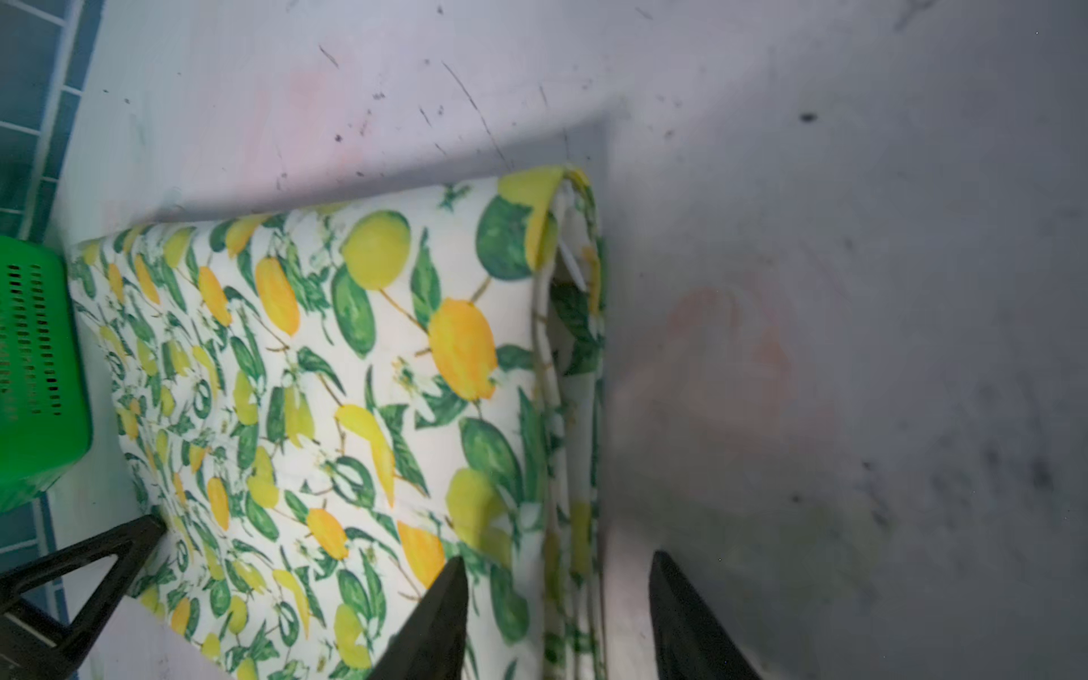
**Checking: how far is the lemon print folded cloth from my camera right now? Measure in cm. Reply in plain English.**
Relative to the camera, the lemon print folded cloth sits at a depth of 12.7 cm.

